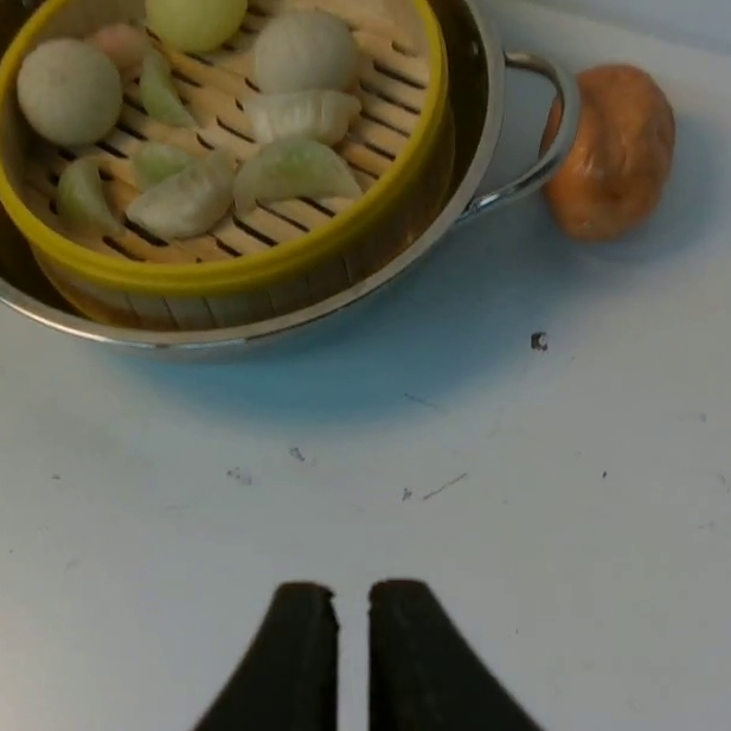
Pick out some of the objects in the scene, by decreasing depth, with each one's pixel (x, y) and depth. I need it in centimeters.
1. white dumpling: [69, 91]; 52.3 cm
2. white dumpling: [81, 202]; 51.3 cm
3. white dumpling: [297, 50]; 50.0 cm
4. white dumpling: [322, 116]; 49.5 cm
5. white dumpling: [190, 203]; 49.3 cm
6. brown potato: [615, 173]; 48.9 cm
7. white dumpling: [288, 168]; 48.7 cm

